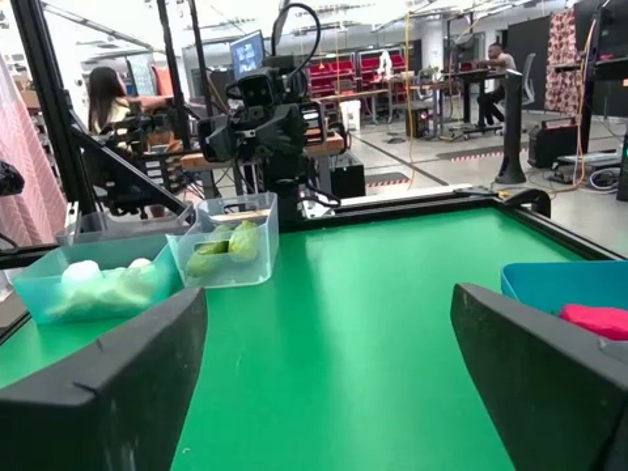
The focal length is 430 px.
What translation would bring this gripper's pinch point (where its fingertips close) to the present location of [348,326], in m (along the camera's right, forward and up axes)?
(0.034, 0.346, -0.078)

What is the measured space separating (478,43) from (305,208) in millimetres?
4776

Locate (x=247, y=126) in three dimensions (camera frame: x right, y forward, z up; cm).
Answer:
(-9.4, 59.7, 15.5)

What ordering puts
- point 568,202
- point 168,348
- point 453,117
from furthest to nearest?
point 453,117 > point 568,202 > point 168,348

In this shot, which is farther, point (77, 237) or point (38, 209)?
point (38, 209)

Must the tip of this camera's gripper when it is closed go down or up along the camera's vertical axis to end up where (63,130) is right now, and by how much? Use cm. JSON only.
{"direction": "up", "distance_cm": 19.9}

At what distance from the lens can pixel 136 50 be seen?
4.10 m

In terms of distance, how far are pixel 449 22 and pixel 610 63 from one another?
171.0cm

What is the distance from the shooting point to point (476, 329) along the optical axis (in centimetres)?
9.7

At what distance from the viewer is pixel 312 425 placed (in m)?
0.33

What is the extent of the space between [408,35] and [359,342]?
189.41 inches

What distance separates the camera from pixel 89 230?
72.4 centimetres

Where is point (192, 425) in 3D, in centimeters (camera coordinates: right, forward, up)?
(-9.8, 33.4, -15.3)

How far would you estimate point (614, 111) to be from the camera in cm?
376.1

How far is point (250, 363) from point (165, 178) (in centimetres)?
202.7

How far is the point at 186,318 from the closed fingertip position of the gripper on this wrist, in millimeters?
36

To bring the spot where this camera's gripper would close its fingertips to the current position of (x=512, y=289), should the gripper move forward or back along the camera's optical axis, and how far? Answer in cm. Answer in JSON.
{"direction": "forward", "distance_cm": 26.3}

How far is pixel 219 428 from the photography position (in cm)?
32.9

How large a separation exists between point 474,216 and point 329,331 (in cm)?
41.9

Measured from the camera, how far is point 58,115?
2.247 ft

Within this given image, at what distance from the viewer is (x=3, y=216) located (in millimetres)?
3097

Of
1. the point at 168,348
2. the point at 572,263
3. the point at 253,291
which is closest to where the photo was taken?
the point at 168,348

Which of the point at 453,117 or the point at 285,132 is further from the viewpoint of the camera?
the point at 453,117

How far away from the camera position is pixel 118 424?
62 millimetres

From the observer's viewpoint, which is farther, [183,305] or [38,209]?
[38,209]

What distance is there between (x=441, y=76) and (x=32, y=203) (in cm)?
420.9

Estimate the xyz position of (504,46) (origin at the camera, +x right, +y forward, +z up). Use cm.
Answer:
(199.5, 460.5, 199.1)
